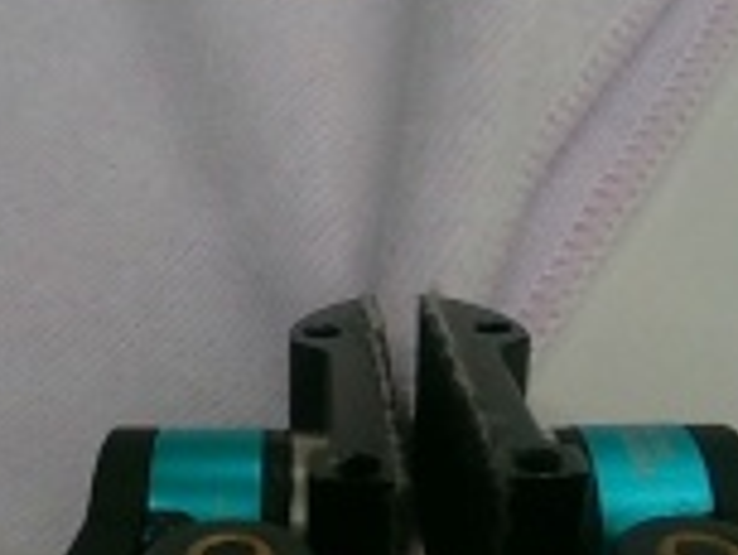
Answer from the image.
- Let me check the distance from the point at (137, 533) to the point at (103, 209). Measure in cm. Round it. Don't use digits.
- seven centimetres
- Is the point at (258, 152) or the point at (344, 320) the nearer one?
- the point at (344, 320)
- From the camera, how far is the point at (219, 431)? Measure in cm. Round it. Don't use digits.
- eight centimetres
- How much distance separates the camera from the point at (89, 195)? Measure in cm. Round it. Don't use digits.
- fourteen centimetres
- is the camera less than 30 centimetres away from the point at (36, 55)
Return a boolean.
- true
- Looking from the camera, how much further away is the point at (103, 209) than the point at (137, 533)? Measure in cm. Round it. Don't use digits.
- six centimetres
